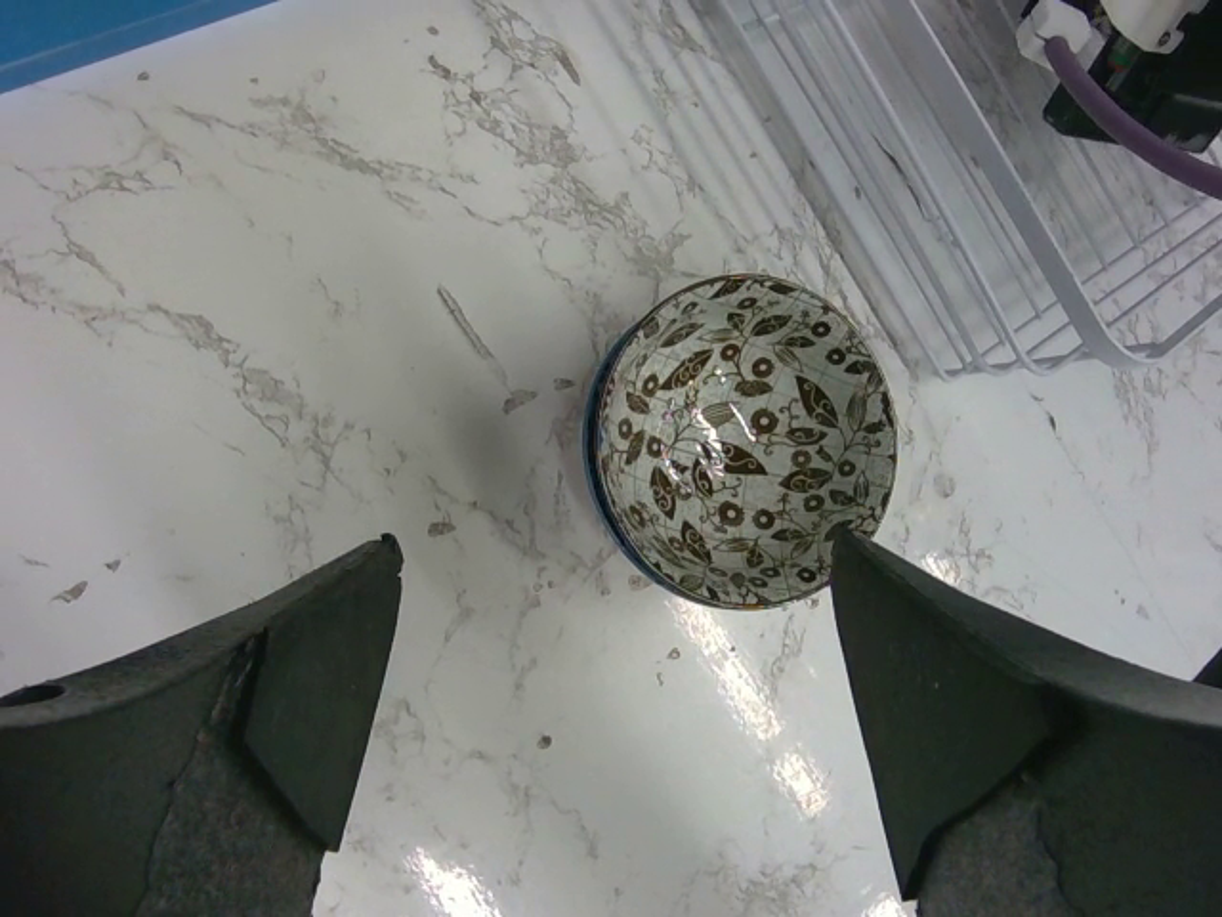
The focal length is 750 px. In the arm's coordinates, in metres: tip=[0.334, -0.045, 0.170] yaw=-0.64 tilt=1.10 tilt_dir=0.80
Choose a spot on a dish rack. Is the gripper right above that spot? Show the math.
Dish rack: pixel (957, 182)
Going straight down, the gripper lands at: (519, 584)
Offset right in the image ≈ 0.234 m
Offset up in the image ≈ 0.217 m
Image right, in the arm's axes = (cos(yaw), sin(yaw)) = (cos(-0.64), sin(-0.64)) = (0.802, -0.597)
Image up, in the arm's axes = (-sin(yaw), cos(yaw)) = (0.597, 0.802)
Move = offset right * image right + offset up * image up = 0.234 * (0.802, -0.597) + 0.217 * (0.597, 0.802) = (0.317, 0.034) m
Goal = tip + move = (0.334, -0.045) + (0.317, 0.034) = (0.651, -0.011) m
Length of the move = sqrt(0.317^2 + 0.034^2) = 0.319 m
Lined up (within 0.02 m)? 0.319 >= 0.02, so no
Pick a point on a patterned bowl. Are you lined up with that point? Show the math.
Patterned bowl: pixel (739, 421)
Going straight down, the gripper lands at: (519, 584)
Offset right in the image ≈ 0.087 m
Offset up in the image ≈ 0.066 m
Image right, in the arm's axes = (cos(yaw), sin(yaw)) = (cos(-0.64), sin(-0.64)) = (0.802, -0.597)
Image up, in the arm's axes = (-sin(yaw), cos(yaw)) = (0.597, 0.802)
Move = offset right * image right + offset up * image up = 0.087 * (0.802, -0.597) + 0.066 * (0.597, 0.802) = (0.109, 0.001) m
Goal = tip + move = (0.334, -0.045) + (0.109, 0.001) = (0.443, -0.044) m
Length of the move = sqrt(0.109^2 + 0.001^2) = 0.109 m
Lined up (within 0.02 m)? 0.109 >= 0.02, so no
